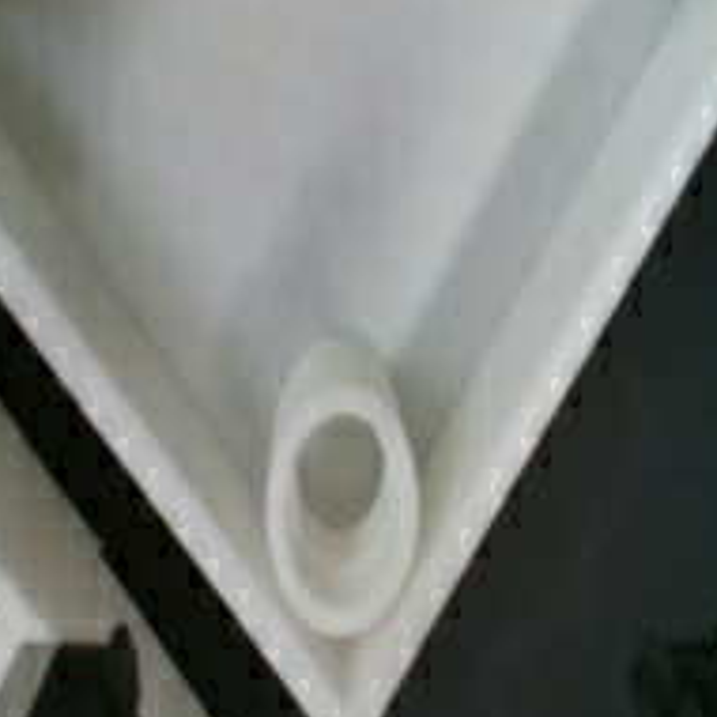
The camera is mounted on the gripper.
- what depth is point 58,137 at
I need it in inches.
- 5.4 in
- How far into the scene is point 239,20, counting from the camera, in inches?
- 5.5 in
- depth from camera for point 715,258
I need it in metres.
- 0.157 m
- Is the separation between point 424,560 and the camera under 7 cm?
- No
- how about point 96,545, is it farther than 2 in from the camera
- Yes
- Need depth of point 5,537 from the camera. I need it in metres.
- 0.131 m
